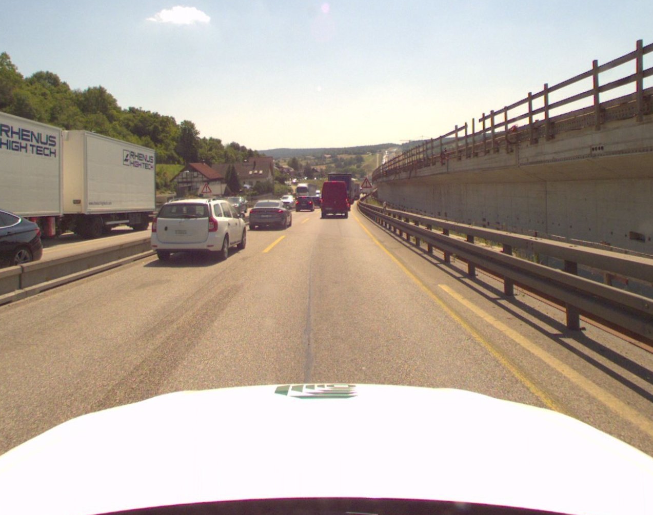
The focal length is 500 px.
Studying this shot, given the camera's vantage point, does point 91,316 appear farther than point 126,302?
No

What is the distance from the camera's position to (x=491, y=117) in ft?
63.1

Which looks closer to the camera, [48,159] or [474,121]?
[48,159]

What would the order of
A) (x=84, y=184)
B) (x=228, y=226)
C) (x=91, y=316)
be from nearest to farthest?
(x=91, y=316) → (x=228, y=226) → (x=84, y=184)

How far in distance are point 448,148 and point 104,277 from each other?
21204 mm

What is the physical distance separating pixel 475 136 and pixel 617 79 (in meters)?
10.8

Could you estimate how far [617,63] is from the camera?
36.8 ft

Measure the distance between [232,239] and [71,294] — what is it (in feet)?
18.2

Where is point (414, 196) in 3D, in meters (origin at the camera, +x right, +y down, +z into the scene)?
(8.03, -5.67, 46.08)

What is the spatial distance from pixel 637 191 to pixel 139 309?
40.3 feet

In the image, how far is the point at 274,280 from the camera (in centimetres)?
924

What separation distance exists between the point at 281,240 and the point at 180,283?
28.7 ft

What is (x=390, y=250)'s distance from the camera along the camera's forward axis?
14197 millimetres

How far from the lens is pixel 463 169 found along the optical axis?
80.2 ft

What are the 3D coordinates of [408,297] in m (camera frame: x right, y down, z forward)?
(1.21, 0.57, 7.65)

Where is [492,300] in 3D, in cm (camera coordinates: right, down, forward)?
(238, 59, 742)

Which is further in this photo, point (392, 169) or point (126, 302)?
point (392, 169)

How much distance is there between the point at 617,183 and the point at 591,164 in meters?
0.90

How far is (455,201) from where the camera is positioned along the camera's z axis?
30.4m

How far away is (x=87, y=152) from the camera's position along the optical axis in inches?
727

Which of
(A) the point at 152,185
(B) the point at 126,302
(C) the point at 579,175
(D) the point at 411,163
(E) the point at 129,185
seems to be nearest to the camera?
(B) the point at 126,302

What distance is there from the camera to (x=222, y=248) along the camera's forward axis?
470 inches

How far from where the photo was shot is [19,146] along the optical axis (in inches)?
549
